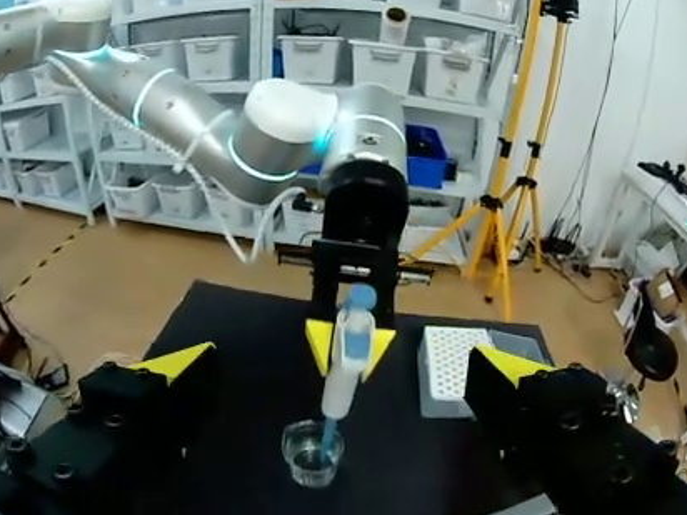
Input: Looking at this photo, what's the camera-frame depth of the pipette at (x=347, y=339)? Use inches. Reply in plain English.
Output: That's 7.8 inches.
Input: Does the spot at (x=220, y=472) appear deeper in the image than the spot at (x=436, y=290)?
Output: No.
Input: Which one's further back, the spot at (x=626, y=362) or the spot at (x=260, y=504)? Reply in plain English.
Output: the spot at (x=626, y=362)
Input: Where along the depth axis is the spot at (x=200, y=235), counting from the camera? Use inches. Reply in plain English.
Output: The depth is 82.4 inches.
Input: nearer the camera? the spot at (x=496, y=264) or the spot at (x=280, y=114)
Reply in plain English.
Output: The spot at (x=280, y=114) is nearer the lens.
